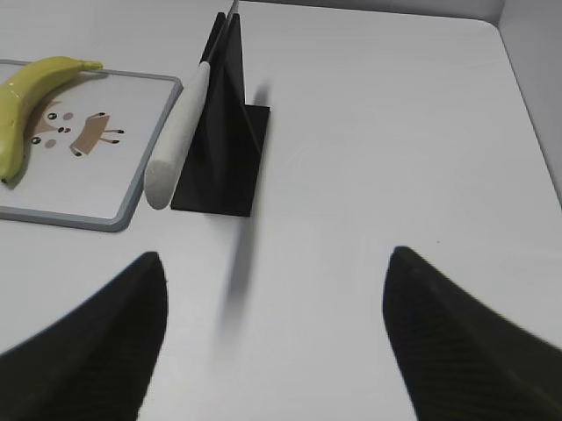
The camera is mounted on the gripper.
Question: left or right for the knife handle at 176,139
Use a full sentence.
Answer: The lateral correction needed for the knife handle at 176,139 is to the left.

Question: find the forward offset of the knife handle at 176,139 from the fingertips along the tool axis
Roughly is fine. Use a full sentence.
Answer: In the pointing direction, the distance still to close between the jaws and the knife handle at 176,139 is 16 cm.

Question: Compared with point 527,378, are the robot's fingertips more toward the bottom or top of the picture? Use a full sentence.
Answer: The robot's fingertips are closer to the top edge than point 527,378.

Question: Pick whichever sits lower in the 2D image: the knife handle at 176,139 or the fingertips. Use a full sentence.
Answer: The fingertips are lower in the 2D image.

